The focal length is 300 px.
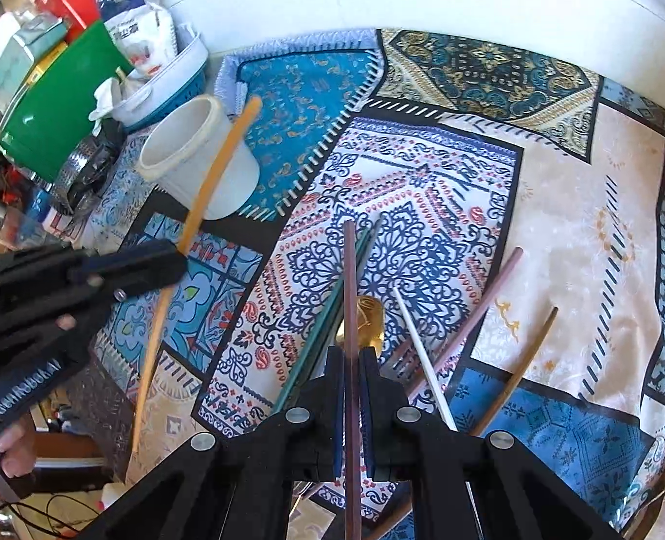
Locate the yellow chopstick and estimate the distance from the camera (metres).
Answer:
(207, 188), 0.135 metres

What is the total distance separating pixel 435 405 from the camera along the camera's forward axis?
0.564 ft

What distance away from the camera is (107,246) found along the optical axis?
1.106 ft

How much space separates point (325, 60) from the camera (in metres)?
0.320

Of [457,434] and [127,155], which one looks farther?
[127,155]

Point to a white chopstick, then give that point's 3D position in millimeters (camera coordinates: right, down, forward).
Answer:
(420,346), at (56, 49, 182)

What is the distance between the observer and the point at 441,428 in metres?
0.069

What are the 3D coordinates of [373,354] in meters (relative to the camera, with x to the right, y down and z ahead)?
(0.016, 0.032, 0.110)

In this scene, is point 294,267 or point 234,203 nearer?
point 294,267

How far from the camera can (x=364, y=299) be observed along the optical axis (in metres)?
0.194

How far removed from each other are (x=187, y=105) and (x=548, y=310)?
0.344 metres

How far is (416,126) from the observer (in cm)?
25.6

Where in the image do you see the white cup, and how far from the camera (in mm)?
(193, 155), 200 mm

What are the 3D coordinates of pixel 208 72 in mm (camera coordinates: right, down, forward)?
(-219, -348, 411)

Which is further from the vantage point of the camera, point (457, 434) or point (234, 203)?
point (234, 203)

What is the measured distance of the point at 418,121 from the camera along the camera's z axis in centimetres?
26.0

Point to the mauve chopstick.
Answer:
(349, 310)

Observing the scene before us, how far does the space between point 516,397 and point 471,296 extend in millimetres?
77

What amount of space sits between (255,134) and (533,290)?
319mm

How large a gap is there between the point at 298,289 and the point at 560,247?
0.208 metres

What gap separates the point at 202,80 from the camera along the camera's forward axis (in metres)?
0.371
